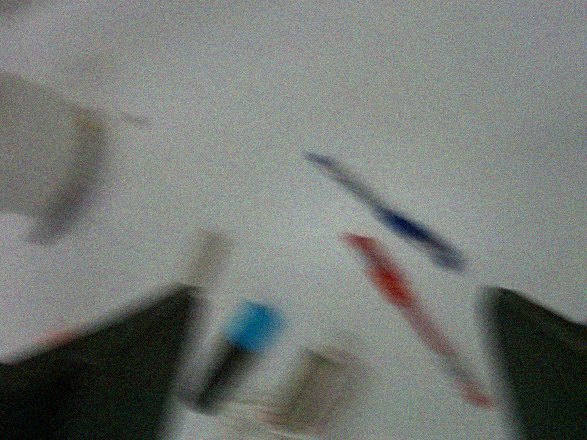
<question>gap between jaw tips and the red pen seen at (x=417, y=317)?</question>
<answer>That's about 20.0 cm.</answer>
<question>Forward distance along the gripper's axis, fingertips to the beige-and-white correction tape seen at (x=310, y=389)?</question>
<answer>Estimated 5.3 cm.</answer>
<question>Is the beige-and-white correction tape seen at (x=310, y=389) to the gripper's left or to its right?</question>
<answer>Should be left.</answer>
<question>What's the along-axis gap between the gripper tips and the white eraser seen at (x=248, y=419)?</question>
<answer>5.1 cm more.</answer>
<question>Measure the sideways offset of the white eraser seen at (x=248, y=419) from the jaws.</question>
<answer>Estimate: 7.0 cm to the left.</answer>
